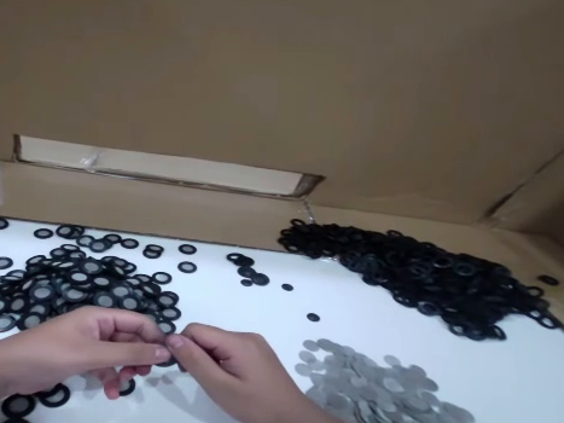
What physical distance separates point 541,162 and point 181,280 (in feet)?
2.06

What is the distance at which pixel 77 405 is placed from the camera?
245mm

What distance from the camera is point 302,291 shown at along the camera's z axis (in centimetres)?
48.3

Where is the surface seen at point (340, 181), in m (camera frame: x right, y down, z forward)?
(0.086, -0.061, 0.693)

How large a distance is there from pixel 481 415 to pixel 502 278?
26.2 centimetres

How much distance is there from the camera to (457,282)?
555 millimetres

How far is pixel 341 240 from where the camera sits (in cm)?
58.9

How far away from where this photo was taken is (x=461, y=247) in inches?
27.85

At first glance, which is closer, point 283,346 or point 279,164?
point 283,346

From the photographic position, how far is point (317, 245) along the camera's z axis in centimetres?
58.2

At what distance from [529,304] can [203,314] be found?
45.2 centimetres

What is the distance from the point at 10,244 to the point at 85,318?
0.24 meters

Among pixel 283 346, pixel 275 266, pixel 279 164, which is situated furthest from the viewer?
pixel 279 164

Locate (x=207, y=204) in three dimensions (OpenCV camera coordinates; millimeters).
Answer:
(-116, -16, 604)

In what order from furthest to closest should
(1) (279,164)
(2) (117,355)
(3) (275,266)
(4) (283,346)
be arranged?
(1) (279,164) → (3) (275,266) → (4) (283,346) → (2) (117,355)

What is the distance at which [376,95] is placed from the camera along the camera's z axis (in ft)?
2.09

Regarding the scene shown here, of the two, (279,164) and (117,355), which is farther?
(279,164)

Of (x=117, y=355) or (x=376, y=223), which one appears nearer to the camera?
(x=117, y=355)

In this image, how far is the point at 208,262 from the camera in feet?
1.56

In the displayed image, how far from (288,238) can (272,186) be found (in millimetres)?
186

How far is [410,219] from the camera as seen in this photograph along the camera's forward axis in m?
0.76

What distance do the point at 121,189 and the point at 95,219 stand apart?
0.10 metres

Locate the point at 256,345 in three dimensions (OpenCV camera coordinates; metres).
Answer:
(-0.016, 0.125, 0.262)
